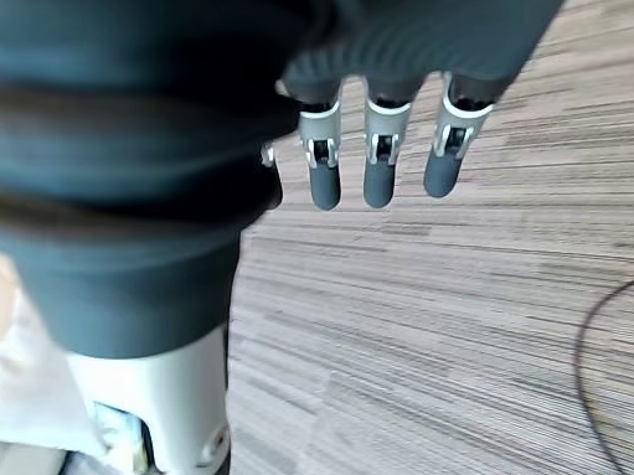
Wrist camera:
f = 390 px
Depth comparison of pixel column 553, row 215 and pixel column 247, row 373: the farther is pixel column 247, row 373.
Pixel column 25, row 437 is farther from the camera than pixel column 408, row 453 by 31.8 centimeters.
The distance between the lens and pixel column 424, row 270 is 77.3 centimeters.
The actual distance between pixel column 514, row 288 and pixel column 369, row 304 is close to 27.1 centimeters.
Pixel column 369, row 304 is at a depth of 81.1 centimeters.
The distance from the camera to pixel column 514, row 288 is 66.3 centimeters.
